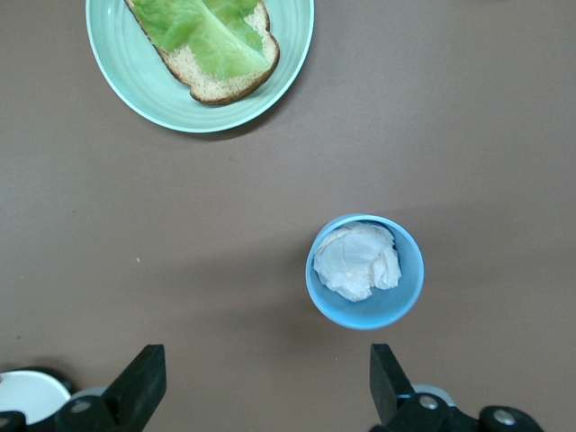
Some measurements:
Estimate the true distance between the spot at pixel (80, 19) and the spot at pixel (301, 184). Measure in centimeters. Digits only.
26.3
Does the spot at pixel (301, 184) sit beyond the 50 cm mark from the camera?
Nope.
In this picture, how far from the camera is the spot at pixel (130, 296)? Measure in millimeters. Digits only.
356
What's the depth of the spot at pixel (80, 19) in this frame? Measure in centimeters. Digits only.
32.9
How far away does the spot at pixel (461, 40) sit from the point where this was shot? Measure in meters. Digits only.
0.312
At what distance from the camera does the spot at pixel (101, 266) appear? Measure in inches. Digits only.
14.0
